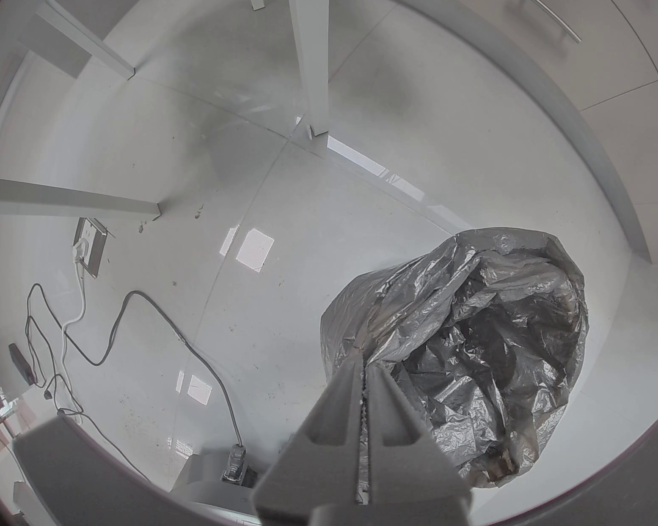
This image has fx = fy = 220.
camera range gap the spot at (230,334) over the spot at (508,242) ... 28.5 cm
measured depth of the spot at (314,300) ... 37.2 cm
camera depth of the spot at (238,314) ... 37.3 cm
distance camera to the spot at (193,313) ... 37.3 cm
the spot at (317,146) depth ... 33.8 cm
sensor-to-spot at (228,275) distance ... 36.4 cm
